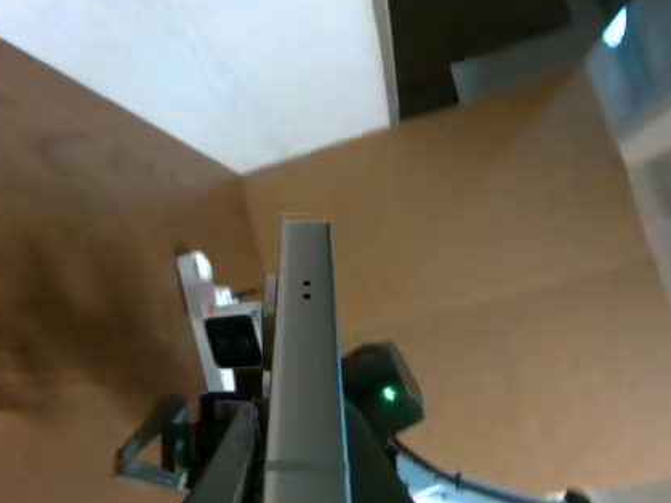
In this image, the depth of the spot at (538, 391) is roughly 103.5 cm.
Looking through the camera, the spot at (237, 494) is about 6.4 cm away.
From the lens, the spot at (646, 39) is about 305.0 cm away.
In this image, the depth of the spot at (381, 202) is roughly 113.7 cm.
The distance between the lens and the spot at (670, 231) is 312.5 cm.
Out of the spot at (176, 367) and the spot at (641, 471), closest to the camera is the spot at (176, 367).
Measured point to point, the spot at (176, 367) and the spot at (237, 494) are 64.1 cm apart.
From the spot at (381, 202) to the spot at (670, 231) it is 273.0 cm.
